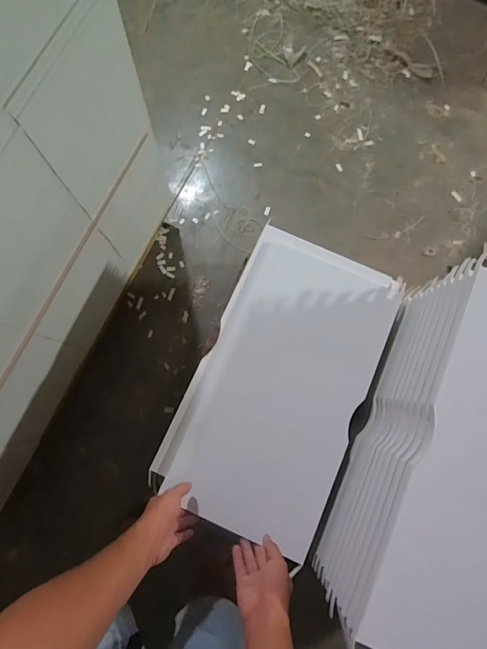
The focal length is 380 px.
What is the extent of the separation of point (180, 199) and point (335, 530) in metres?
1.177

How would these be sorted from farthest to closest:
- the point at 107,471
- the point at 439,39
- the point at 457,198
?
the point at 439,39, the point at 457,198, the point at 107,471

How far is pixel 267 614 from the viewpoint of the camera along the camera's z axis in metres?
0.529

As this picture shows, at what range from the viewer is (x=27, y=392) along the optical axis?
0.939 metres

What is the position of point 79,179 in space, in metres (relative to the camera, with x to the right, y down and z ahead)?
(-0.341, -0.303, 0.782)

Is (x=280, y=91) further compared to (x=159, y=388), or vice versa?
(x=280, y=91)

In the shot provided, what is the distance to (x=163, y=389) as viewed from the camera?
4.342 feet

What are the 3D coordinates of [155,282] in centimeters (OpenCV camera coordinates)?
(-31.4, -15.1, 134.3)

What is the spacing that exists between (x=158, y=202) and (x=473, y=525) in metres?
1.162

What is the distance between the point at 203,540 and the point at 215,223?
3.642 feet

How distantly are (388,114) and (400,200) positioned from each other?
356mm

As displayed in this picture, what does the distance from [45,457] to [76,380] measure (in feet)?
0.896

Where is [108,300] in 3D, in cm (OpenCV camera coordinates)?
(-42.6, -7.5, 118.3)

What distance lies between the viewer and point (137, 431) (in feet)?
4.326

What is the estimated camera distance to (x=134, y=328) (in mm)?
1319

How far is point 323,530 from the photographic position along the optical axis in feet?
2.397

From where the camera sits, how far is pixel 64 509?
4.160 feet

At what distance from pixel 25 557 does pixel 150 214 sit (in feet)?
3.895

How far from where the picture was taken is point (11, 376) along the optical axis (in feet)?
2.764

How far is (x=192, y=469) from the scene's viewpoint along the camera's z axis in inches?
28.76

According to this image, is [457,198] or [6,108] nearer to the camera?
[6,108]

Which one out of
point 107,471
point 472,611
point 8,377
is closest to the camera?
point 472,611

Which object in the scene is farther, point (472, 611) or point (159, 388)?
point (159, 388)
